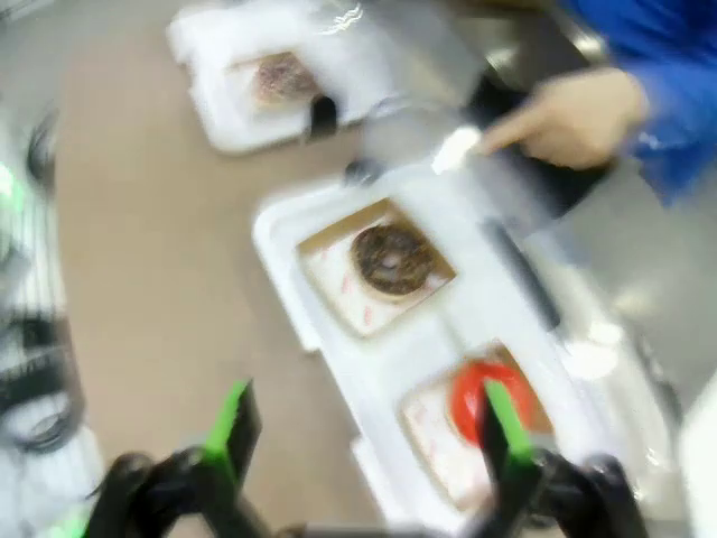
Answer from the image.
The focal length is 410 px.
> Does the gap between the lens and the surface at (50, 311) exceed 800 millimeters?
Nope
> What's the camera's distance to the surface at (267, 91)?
Looking through the camera, the surface at (267, 91) is about 54.2 centimeters away.
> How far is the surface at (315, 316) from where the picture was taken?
The camera sees the surface at (315, 316) at a depth of 43.7 centimeters.
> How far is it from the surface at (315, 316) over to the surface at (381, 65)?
The distance from the surface at (315, 316) to the surface at (381, 65) is 47.1 centimeters.
